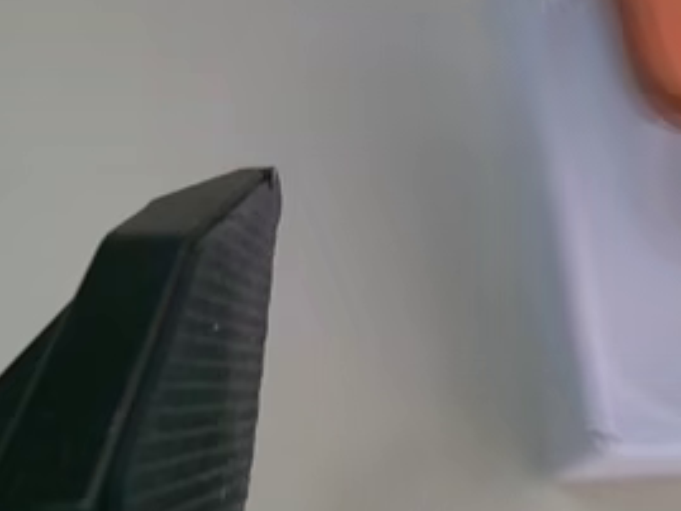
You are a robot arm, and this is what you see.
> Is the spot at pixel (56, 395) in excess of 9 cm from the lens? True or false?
False
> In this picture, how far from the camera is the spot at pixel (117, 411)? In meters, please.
0.066 m
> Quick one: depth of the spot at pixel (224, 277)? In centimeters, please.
8.4 cm
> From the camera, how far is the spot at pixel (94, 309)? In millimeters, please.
73 mm
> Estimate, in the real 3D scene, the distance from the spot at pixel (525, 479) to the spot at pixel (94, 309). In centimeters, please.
9.7 cm
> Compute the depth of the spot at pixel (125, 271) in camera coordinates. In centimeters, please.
7.6 cm
